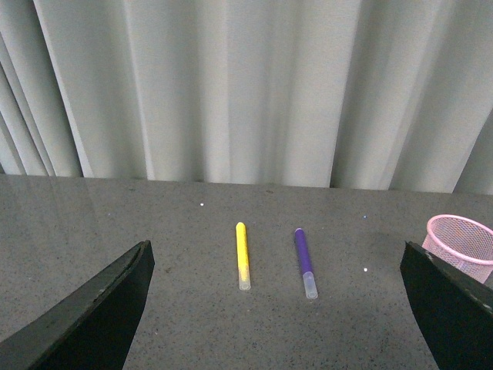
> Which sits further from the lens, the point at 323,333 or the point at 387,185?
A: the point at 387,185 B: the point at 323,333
A
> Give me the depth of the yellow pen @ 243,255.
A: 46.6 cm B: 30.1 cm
A
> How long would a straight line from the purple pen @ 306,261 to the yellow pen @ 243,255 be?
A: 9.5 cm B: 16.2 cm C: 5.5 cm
A
